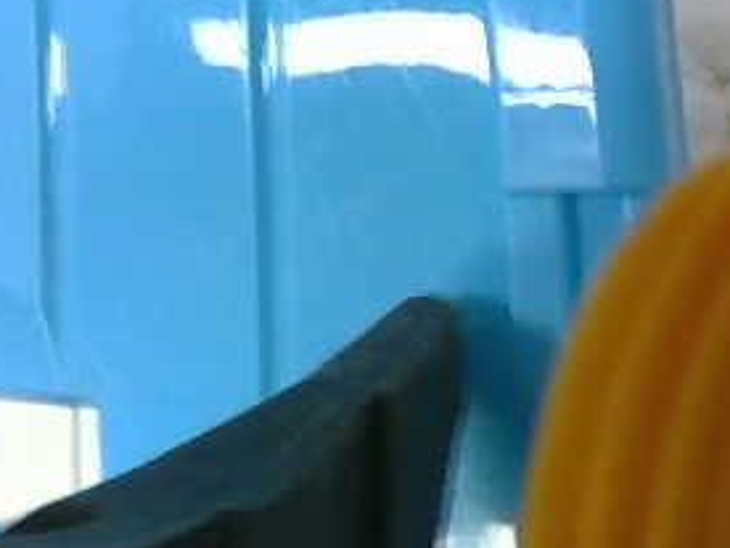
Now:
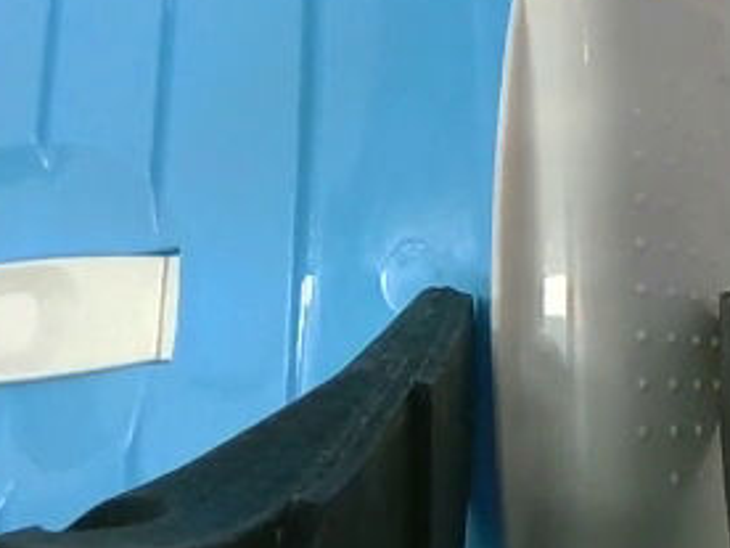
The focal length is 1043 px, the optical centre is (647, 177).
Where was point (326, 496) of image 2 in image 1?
on the gripper
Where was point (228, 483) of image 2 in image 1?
on the gripper
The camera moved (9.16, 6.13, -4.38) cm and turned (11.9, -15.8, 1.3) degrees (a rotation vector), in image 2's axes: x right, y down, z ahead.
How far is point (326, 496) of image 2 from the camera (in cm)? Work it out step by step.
Match in image 1: it moves with the camera, so can't triangulate
Depth by eye ~ 7.6 cm
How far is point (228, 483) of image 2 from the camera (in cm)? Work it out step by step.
Match in image 1: it moves with the camera, so can't triangulate
Depth by eye ~ 8.1 cm
